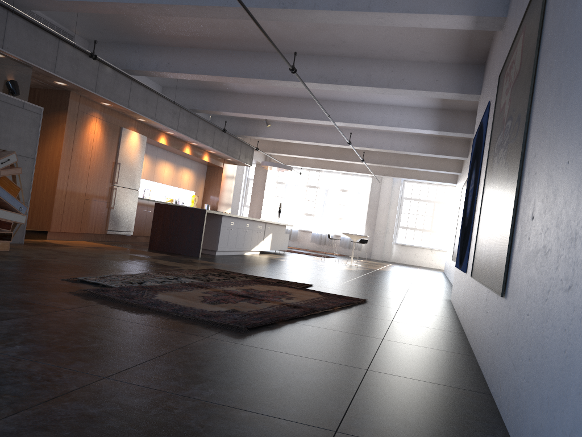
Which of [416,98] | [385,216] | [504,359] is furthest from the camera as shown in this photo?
[385,216]

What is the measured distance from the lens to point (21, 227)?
7.79m

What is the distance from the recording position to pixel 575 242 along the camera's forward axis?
173 centimetres

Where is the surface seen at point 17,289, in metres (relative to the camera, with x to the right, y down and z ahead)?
(-2.41, 0.49, 4.13)

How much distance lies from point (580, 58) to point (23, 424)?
2506 millimetres

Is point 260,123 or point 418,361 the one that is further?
point 260,123

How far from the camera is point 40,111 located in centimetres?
783

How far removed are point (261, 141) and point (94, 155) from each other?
9021 millimetres

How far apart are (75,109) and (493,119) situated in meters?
7.49

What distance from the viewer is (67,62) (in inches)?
325

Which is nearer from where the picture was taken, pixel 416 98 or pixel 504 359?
pixel 504 359

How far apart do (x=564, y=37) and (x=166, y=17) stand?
7386 mm

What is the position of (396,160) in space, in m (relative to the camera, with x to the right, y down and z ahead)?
(2.88, -2.36, 17.29)

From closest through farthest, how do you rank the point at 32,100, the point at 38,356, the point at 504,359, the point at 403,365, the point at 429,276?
the point at 38,356 < the point at 504,359 < the point at 403,365 < the point at 32,100 < the point at 429,276

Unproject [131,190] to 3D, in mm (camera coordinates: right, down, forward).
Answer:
(-4019, -857, 11183)

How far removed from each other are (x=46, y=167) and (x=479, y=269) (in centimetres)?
793

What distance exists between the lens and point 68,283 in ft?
15.8

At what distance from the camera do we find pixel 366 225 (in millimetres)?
23055

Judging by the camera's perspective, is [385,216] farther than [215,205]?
Yes

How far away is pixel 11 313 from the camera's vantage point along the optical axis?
330 centimetres

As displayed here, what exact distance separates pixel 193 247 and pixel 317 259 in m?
6.10

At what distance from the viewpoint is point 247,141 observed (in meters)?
18.5

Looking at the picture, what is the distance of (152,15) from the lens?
22.8 ft
